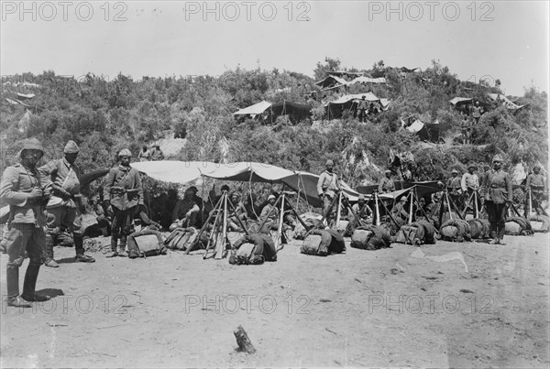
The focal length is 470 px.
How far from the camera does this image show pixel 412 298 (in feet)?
19.4

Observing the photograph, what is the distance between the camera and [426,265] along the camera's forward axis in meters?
7.86

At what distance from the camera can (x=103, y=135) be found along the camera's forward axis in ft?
69.7

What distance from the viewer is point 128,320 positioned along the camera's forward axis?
4820mm

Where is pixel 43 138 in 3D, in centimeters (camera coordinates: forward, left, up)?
(2073, 1016, 201)

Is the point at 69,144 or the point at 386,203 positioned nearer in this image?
the point at 69,144

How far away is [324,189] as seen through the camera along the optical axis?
10594 mm

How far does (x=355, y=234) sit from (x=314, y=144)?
13118mm

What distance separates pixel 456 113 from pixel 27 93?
92.9ft

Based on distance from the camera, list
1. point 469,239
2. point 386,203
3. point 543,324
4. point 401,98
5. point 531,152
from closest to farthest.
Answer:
point 543,324 → point 469,239 → point 386,203 → point 531,152 → point 401,98

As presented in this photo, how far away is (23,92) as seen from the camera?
30.6 meters

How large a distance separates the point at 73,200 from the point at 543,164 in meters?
21.1

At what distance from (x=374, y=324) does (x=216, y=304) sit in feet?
5.87

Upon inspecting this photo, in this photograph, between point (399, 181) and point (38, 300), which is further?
point (399, 181)

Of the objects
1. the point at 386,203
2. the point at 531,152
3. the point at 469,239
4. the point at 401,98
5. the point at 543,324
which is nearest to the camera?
the point at 543,324

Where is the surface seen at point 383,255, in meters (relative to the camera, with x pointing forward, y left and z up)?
(8.72, -2.01, -1.30)

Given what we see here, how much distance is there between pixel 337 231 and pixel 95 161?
12084 mm

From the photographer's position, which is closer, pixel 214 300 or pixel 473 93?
pixel 214 300

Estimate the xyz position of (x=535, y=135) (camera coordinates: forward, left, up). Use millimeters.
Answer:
(25062, -13839, 2578)

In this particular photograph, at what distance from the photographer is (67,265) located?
745 cm

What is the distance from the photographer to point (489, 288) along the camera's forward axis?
640cm

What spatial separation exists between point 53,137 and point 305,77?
2523 centimetres

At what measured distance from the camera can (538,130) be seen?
28.3m
